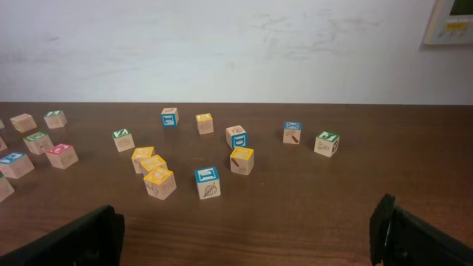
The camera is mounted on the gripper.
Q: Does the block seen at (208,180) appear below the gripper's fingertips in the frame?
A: No
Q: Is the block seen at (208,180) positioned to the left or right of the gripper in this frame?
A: Left
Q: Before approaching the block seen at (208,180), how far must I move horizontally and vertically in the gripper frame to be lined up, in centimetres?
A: Left: 3.7 centimetres; down: 12.3 centimetres
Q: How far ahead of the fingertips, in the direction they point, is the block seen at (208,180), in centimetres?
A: 19.6 centimetres
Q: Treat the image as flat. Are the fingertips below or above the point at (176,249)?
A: Above
